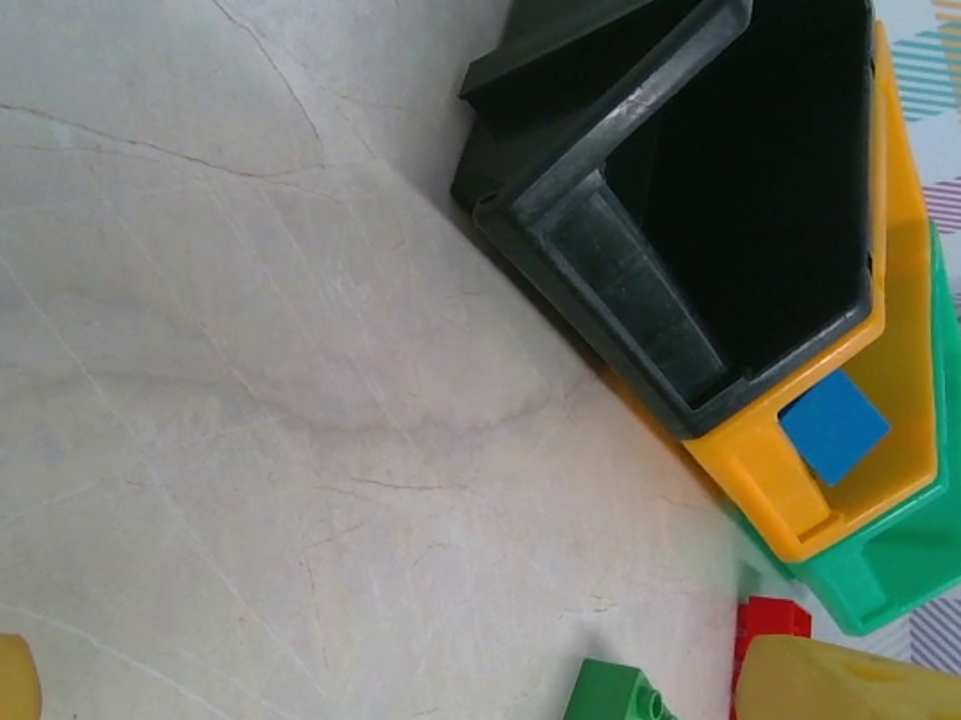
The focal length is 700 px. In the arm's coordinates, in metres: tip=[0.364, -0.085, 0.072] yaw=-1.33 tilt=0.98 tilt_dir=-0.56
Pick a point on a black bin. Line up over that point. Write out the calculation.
Black bin: at (667, 159)
Spot straight below the gripper: (177, 636)
Offset right in the picture ≈ 0.204 m
Offset up in the picture ≈ 0.167 m
Picture right, in the arm's axes = (cos(yaw), sin(yaw)) = (cos(-1.33), sin(-1.33)) = (0.238, -0.971)
Picture up, in the arm's axes = (-sin(yaw), cos(yaw)) = (0.971, 0.238)
Move = offset right × picture right + offset up × picture up = 0.204 × (0.238, -0.971) + 0.167 × (0.971, 0.238) = (0.211, -0.158) m
Target = tip + move = (0.364, -0.085) + (0.211, -0.158) = (0.575, -0.243) m
Length of the move = √(0.211² + (-0.158)²) = 0.264 m
Lined up to begin with (within 0.02 m)? 0.264 ≥ 0.02, so no
